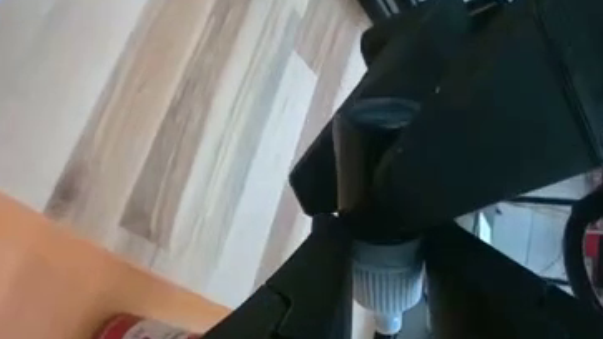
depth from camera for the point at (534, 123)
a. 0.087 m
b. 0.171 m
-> a
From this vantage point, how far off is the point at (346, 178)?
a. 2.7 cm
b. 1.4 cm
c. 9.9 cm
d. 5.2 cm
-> c
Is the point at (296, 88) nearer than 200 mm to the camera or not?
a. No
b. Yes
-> a
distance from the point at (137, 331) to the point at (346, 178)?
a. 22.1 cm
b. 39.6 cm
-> a
